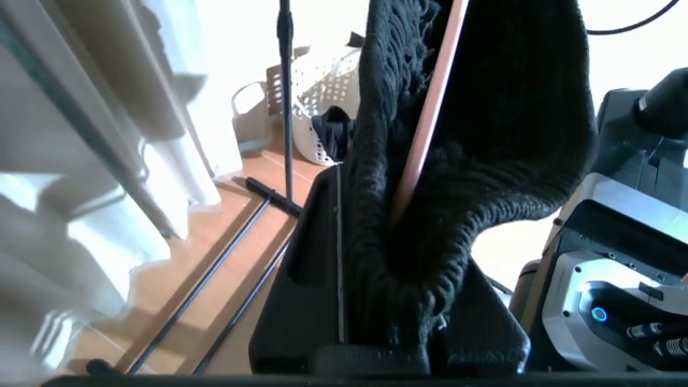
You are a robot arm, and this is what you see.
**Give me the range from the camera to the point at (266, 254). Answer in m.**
1.269

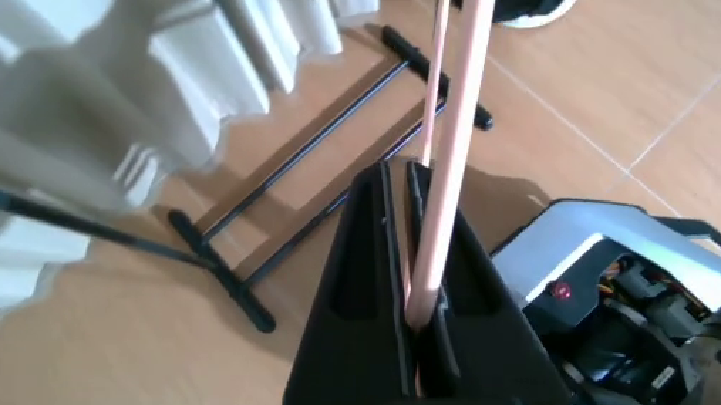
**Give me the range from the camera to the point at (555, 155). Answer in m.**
1.168

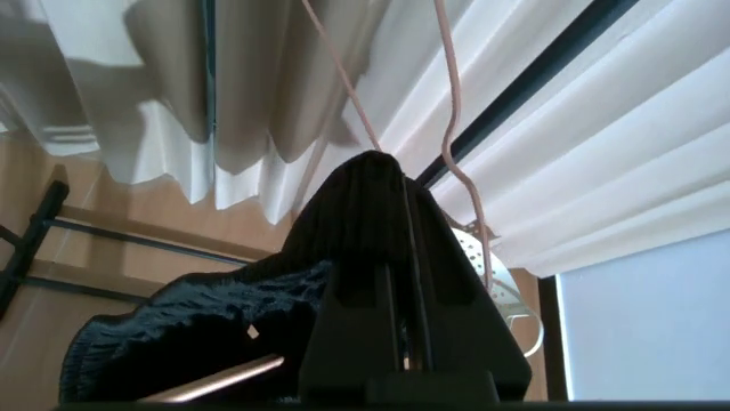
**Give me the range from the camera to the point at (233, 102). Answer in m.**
0.705

